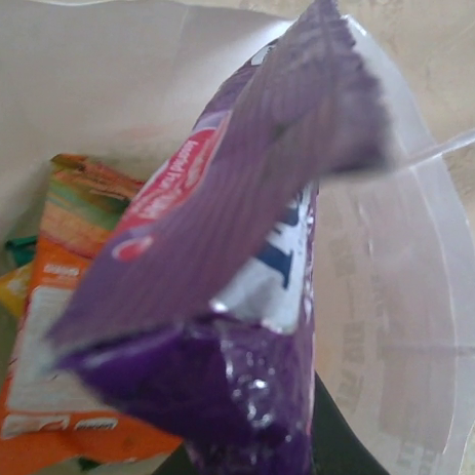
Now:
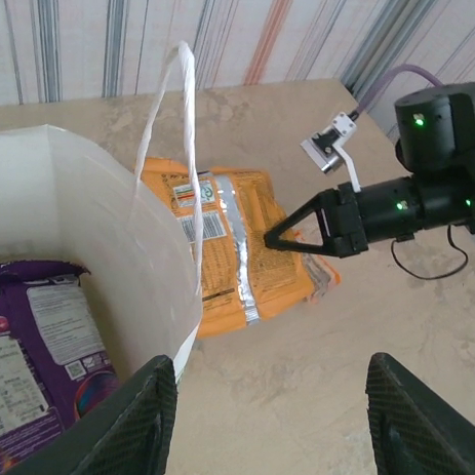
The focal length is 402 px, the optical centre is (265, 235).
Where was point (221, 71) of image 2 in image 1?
out of view
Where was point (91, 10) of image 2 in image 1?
out of view
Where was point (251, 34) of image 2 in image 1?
out of view
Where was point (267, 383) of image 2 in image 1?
hidden
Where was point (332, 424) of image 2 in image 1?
hidden
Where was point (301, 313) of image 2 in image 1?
hidden
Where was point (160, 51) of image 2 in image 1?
out of view
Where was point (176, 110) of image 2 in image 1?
out of view
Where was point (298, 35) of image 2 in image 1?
out of view
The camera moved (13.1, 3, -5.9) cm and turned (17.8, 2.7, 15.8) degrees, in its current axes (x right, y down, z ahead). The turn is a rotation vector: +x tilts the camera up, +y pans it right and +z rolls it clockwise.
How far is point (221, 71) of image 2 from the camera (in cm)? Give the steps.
Match in image 1: out of view, so can't triangulate
Estimated depth ~ 68.9 cm
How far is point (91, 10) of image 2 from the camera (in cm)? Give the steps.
Match in image 1: out of view, so can't triangulate
Estimated depth ~ 48.9 cm
